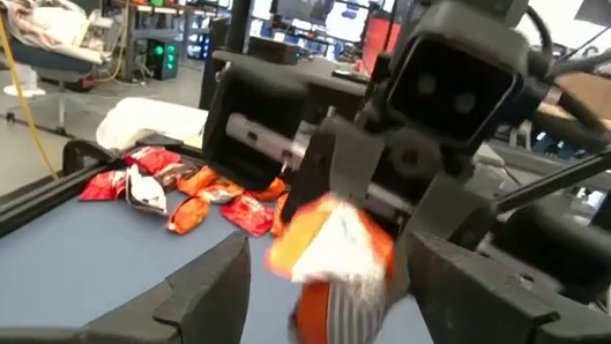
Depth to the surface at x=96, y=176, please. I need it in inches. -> 19
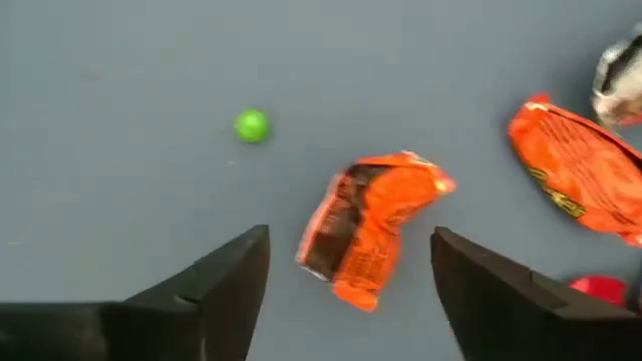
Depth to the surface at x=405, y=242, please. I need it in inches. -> 6
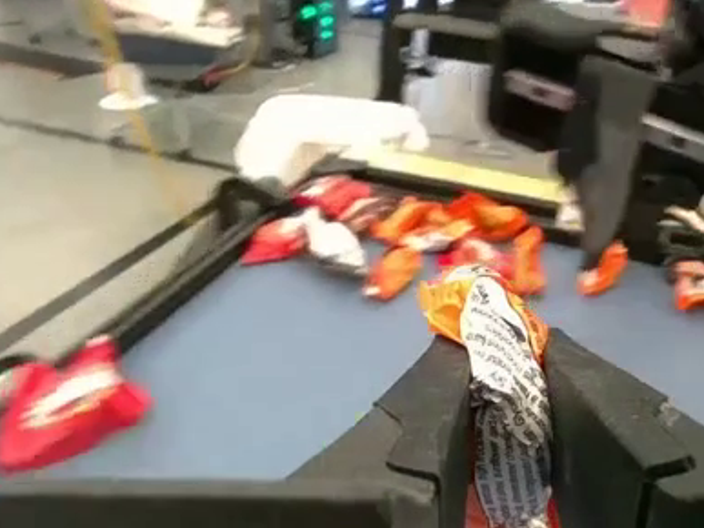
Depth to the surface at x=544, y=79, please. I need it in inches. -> 9
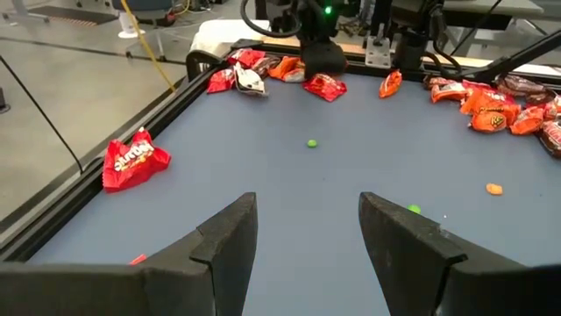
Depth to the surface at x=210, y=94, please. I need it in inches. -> 20
